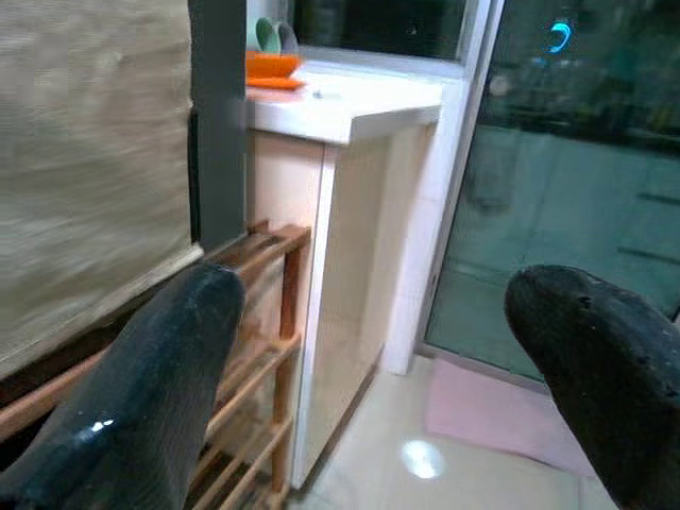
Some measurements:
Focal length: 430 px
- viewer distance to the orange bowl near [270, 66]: 83.2 centimetres
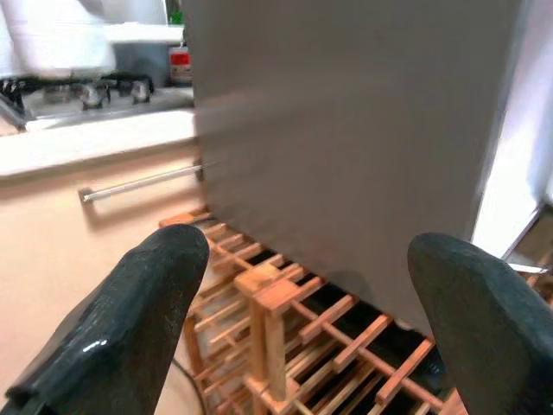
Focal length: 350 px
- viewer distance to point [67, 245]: 46.6 centimetres
